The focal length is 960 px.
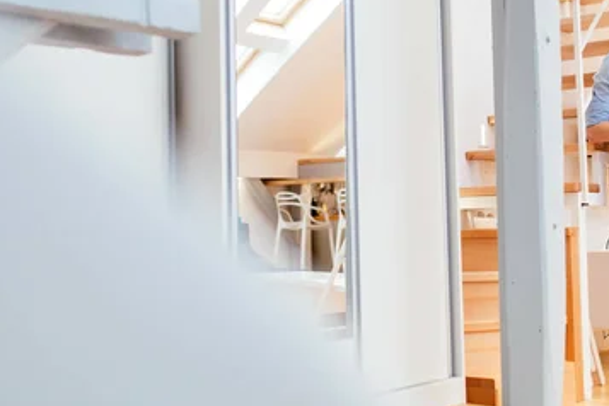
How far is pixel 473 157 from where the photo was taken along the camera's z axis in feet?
17.0

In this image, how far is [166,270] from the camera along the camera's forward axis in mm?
392

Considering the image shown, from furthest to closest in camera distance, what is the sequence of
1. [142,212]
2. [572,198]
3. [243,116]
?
1. [572,198]
2. [243,116]
3. [142,212]

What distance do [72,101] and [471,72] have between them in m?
5.14

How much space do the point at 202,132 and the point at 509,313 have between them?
1.16m

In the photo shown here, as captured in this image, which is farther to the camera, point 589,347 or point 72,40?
point 589,347

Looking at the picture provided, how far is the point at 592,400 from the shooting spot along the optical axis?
11.9ft

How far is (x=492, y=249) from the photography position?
3997mm

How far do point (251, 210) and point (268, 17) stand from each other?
61 centimetres

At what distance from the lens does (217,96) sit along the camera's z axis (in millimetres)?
2745

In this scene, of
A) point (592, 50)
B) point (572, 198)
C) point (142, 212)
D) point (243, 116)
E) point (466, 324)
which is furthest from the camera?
point (592, 50)

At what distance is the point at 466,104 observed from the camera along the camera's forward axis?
5513mm

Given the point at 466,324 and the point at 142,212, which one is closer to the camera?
the point at 142,212

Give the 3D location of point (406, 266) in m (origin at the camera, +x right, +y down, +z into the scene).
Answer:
(0.35, 0.22, 3.28)

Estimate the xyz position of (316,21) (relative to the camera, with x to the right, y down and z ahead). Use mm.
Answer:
(38, -583, 3067)

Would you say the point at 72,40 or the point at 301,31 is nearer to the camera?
the point at 72,40

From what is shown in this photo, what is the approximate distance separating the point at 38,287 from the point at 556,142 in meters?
2.88

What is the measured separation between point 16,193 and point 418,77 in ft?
10.1

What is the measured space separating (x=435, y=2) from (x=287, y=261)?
55.1 inches

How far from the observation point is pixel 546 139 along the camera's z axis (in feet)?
10.0

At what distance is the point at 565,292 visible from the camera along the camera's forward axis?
3298 mm

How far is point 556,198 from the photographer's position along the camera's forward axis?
3.08 meters

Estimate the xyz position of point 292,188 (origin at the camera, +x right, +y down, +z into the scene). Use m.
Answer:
(-0.04, -0.04, 2.90)
